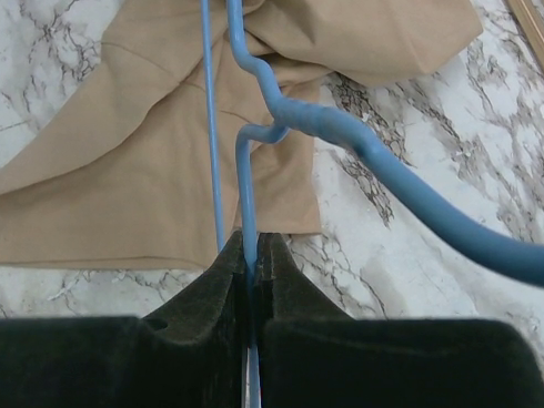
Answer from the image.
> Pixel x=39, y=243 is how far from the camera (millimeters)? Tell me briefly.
Seen from the camera, pixel x=39, y=243 lies at a depth of 284 mm.
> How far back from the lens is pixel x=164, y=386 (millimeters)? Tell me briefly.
Seen from the camera, pixel x=164, y=386 lies at a depth of 41 mm.
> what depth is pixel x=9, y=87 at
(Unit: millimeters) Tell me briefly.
Measured from the camera, pixel x=9, y=87 is 308 mm away.
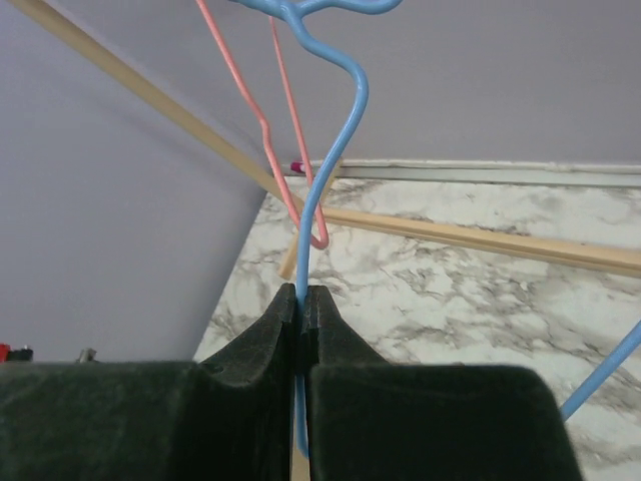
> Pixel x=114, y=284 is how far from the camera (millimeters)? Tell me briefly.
Seen from the camera, pixel x=114, y=284 lies at a depth of 746 mm.
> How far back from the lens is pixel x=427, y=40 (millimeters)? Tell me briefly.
Seen from the camera, pixel x=427, y=40 lies at a depth of 442 mm.
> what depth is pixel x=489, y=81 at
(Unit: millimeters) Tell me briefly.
Measured from the camera, pixel x=489, y=81 is 462 mm away.
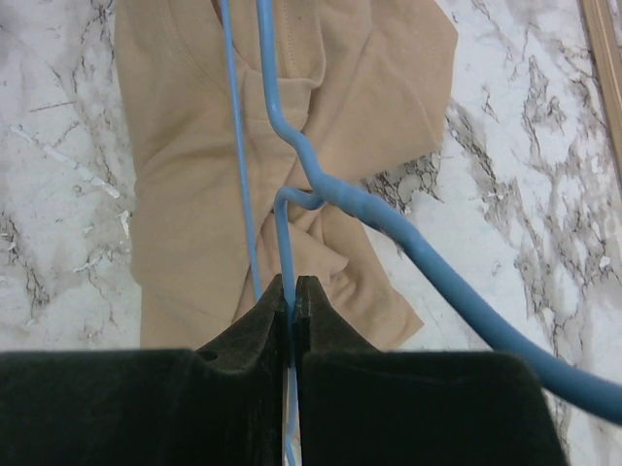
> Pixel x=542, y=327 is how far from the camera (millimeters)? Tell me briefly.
Seen from the camera, pixel x=542, y=327 lies at a depth of 314 mm.
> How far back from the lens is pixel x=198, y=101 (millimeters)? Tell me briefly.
Seen from the camera, pixel x=198, y=101 lies at a depth of 235 mm.
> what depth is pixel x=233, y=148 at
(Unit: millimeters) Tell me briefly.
Measured from the camera, pixel x=233, y=148 is 235 mm away.
